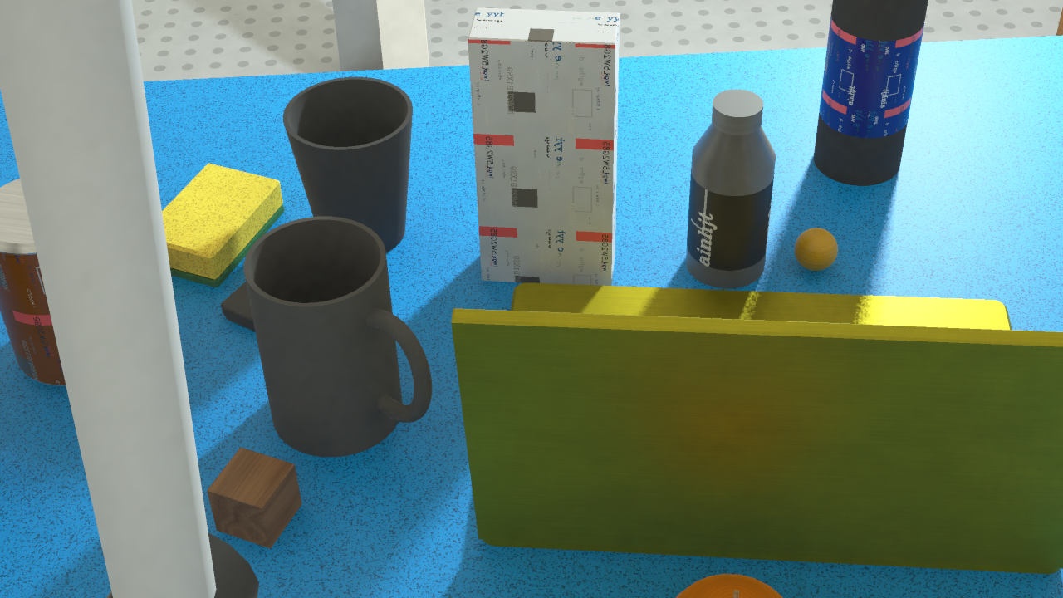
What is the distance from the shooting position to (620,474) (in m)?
0.738

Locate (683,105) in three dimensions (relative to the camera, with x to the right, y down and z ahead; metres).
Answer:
(0.113, -0.143, 1.116)

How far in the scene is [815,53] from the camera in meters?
1.166

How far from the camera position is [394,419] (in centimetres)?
84.2

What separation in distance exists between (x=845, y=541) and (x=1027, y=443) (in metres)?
0.120

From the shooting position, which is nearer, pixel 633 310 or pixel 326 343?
pixel 326 343

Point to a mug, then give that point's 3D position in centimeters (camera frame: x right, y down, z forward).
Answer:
(331, 340), at (-10.6, 2.2, 79.9)

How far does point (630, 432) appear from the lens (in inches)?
27.88

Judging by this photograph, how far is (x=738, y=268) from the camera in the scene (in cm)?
94.9

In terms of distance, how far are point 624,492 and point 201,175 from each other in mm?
419

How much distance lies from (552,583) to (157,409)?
0.330m

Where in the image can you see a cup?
(359, 169)

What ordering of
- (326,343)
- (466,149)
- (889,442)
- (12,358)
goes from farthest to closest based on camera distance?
(466,149) > (12,358) > (326,343) > (889,442)

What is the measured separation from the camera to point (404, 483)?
840mm

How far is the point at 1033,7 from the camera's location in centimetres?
278.6

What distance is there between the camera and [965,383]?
2.159 ft

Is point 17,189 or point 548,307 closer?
point 17,189

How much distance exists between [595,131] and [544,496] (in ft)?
0.772

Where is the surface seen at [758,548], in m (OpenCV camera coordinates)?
(0.118, 0.130, 0.783)
